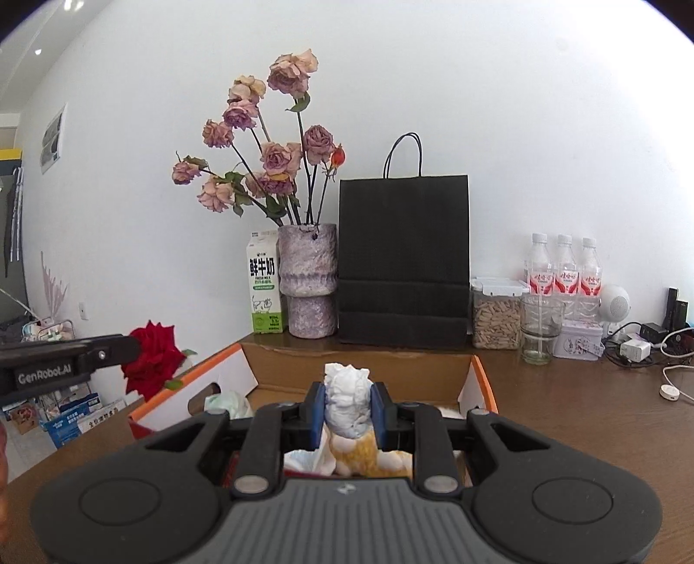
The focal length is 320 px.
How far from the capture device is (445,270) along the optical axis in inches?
22.26

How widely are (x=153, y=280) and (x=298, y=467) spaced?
3.272 feet

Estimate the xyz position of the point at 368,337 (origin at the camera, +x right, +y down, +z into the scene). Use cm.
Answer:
(4.2, 4.8, 64.3)

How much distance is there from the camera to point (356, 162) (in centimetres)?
67.3

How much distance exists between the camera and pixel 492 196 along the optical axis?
0.602 m

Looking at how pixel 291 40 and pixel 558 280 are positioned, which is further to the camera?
pixel 291 40

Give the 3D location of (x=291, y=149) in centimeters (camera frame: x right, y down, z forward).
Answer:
(-10.0, -29.1, 51.8)

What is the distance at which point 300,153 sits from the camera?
53.1cm

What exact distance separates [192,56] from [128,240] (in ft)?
2.290

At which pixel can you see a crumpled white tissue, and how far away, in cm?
(349, 399), 13.0 cm

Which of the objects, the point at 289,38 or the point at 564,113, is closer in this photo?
the point at 564,113

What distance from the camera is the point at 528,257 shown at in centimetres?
58.7

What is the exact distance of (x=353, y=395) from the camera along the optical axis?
0.430ft

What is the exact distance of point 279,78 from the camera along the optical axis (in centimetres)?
38.9

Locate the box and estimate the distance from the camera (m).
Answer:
(416, 372), 0.403 m

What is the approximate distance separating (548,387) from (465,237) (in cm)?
29.1

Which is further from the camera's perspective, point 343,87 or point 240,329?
point 240,329

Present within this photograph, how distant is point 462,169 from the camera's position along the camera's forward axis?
60.8 centimetres

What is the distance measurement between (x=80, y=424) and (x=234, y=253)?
107.2 cm
